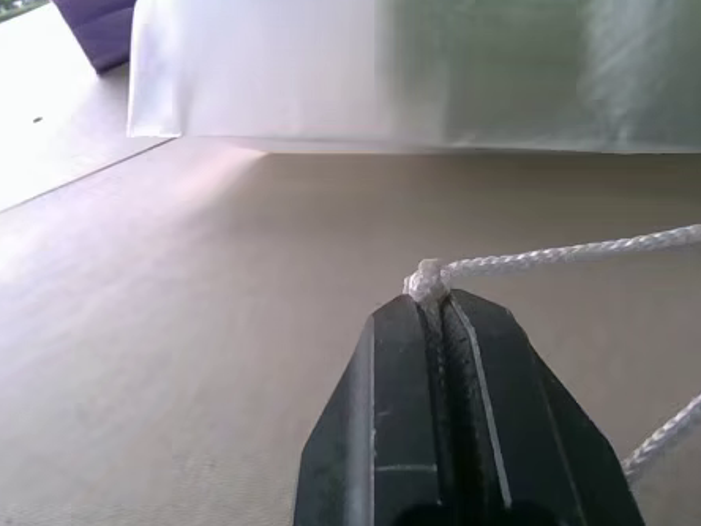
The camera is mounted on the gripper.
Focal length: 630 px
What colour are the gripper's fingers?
The gripper's fingers are black.
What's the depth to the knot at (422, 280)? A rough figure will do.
10 centimeters
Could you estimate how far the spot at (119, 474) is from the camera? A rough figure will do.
13 centimeters
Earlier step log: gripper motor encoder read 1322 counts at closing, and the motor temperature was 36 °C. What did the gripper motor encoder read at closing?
The encoder read 1322 counts at closing.
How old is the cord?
Can't tell from the photo.
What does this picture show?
A dark gripper holds the end of a white braided cord above a pale, flat surface, with a shiny, silvery object behind it.
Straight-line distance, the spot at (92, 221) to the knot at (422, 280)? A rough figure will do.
16 centimeters
